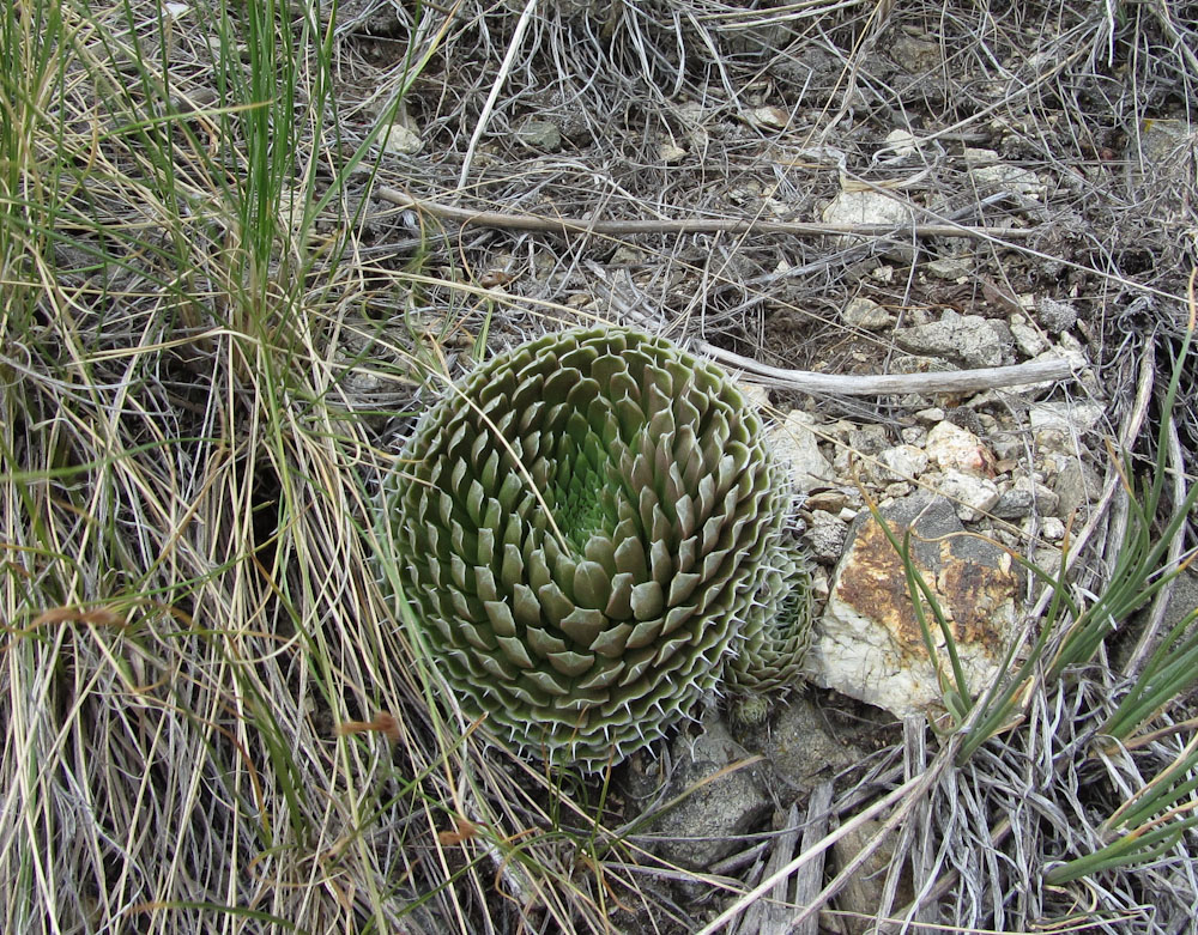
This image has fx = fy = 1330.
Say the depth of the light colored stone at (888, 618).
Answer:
Estimated at 269 millimetres.
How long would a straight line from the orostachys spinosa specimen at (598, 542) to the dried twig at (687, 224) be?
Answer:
Roughly 111 millimetres.
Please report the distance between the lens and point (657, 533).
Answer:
246 millimetres, roughly.
